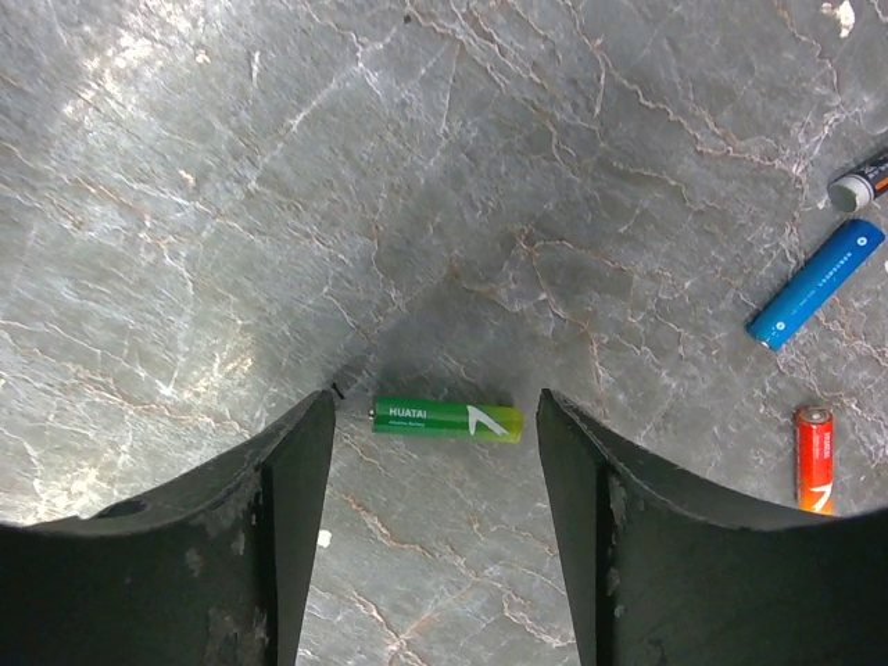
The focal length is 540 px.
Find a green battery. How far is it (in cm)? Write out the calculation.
Pixel: (447, 418)
Opposite edges: (369, 414), (523, 425)
Apparent span = √((523 − 369)² + (425 − 414)²) = 154 px
Real span ≈ 4.5 cm
Depth = focal length × real span ÷ apparent span = 540 × 4.5 ÷ 154 = 15.8 cm
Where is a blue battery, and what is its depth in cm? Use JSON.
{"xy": [817, 285], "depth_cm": 15.3}
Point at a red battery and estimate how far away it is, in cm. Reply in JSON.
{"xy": [815, 459], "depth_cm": 17.9}
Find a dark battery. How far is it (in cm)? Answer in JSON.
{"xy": [860, 182], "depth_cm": 14.4}
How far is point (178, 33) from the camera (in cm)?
11.5
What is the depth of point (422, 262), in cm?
14.2
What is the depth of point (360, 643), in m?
0.190
